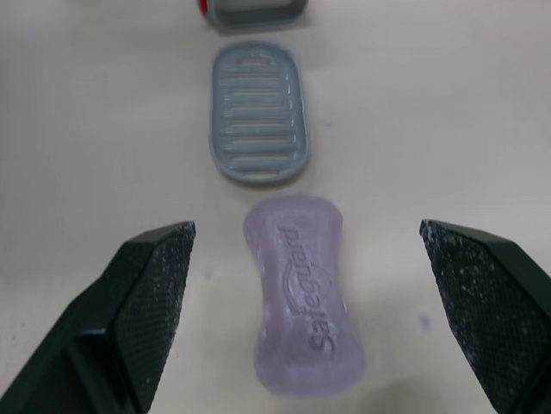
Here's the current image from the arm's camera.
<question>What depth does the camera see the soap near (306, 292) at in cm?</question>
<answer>approx. 12.6 cm</answer>
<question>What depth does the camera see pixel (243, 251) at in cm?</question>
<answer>approx. 15.1 cm</answer>
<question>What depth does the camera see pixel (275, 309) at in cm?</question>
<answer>approx. 12.5 cm</answer>
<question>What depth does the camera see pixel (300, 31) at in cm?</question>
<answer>approx. 22.3 cm</answer>
